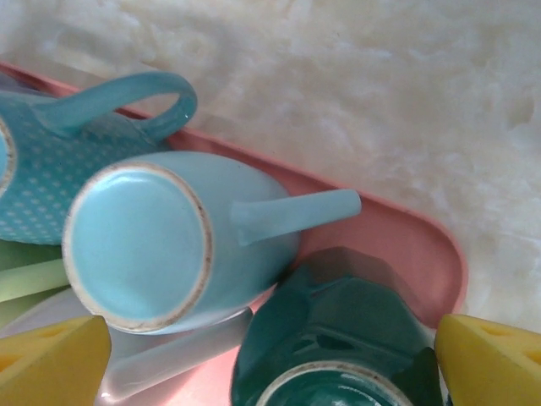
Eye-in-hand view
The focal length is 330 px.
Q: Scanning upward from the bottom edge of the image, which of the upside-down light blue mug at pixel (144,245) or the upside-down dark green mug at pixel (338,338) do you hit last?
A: the upside-down light blue mug
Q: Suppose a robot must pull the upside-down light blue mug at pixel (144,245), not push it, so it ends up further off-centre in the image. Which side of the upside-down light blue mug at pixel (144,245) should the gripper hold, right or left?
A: left
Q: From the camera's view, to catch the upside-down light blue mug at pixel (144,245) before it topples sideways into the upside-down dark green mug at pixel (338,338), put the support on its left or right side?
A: right
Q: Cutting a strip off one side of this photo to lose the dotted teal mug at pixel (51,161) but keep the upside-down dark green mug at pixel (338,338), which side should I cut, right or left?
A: left
